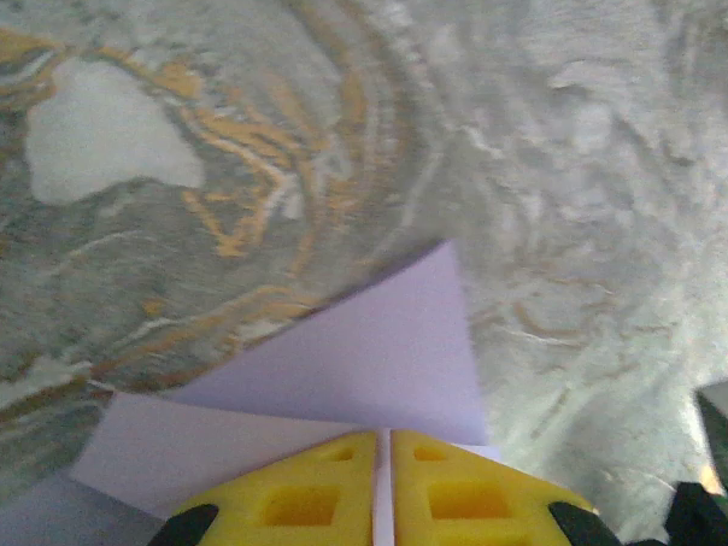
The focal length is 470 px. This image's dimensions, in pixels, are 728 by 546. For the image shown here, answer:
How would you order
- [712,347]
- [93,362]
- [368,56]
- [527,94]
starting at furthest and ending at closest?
1. [712,347]
2. [527,94]
3. [368,56]
4. [93,362]

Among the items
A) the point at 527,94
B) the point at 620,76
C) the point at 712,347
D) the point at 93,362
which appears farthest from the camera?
the point at 712,347

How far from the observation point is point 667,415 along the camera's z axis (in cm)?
23.9

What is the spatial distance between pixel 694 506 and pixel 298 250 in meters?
0.18

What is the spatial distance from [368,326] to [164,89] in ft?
0.18

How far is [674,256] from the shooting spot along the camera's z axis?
0.21 meters

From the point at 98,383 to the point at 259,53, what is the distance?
0.182ft

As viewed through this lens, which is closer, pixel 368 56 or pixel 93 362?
pixel 93 362

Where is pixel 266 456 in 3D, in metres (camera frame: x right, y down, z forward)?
(-0.016, 0.031, 0.078)

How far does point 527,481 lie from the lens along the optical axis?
68mm

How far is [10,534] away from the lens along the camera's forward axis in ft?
0.21

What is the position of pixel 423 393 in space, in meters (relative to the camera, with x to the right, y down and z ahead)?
(0.014, 0.028, 0.109)

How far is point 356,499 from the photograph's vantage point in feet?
0.21

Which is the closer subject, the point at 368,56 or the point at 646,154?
the point at 368,56

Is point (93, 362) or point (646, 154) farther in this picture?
point (646, 154)

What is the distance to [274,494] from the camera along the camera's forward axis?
70mm

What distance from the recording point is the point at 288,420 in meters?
0.08

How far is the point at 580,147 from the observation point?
0.461ft

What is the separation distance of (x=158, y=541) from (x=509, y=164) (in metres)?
0.11

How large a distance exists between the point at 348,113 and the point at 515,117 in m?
0.05

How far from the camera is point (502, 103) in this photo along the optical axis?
11.4 cm

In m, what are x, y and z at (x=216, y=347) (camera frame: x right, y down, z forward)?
(-0.024, 0.012, 0.078)

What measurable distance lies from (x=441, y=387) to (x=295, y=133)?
0.07m
